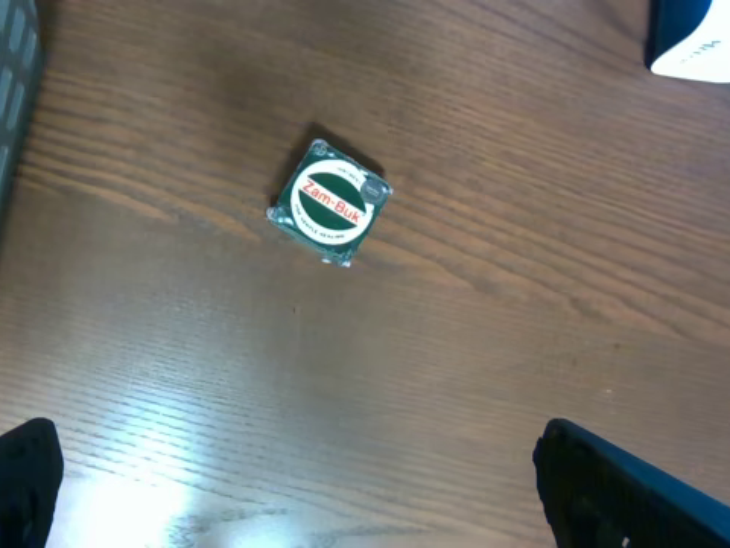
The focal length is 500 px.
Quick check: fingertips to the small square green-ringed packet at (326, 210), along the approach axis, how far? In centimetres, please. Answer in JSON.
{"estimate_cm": 23.9}
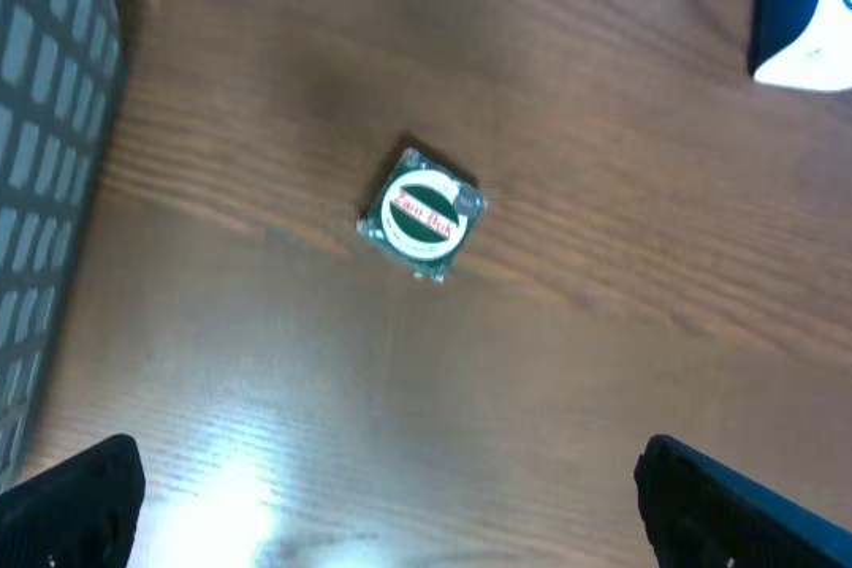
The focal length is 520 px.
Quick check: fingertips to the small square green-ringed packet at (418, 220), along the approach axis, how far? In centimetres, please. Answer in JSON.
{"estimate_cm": 24.0}
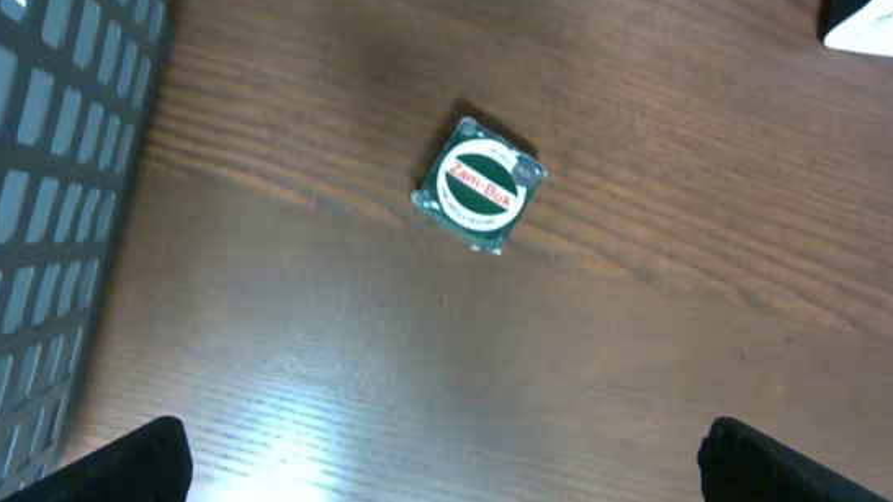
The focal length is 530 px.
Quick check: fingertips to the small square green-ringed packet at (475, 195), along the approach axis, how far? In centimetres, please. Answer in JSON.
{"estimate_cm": 23.9}
